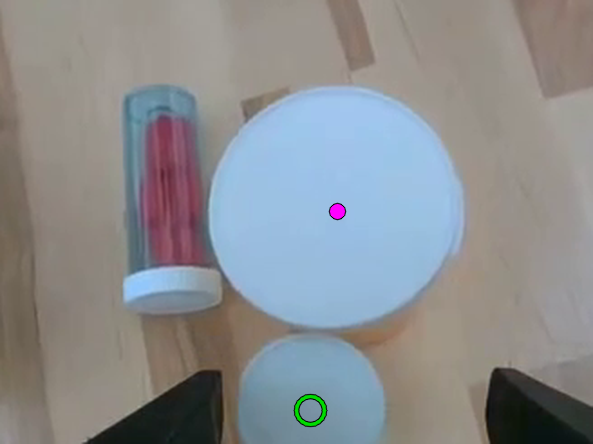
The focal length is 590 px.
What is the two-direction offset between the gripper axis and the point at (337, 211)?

0.2 inches to the left / 1.3 inches up.

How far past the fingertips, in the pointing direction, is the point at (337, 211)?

Approx. 0.3 inches.

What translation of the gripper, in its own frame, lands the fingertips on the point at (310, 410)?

0.4 inches to the left / 0.2 inches down / 0.0 inches forward.

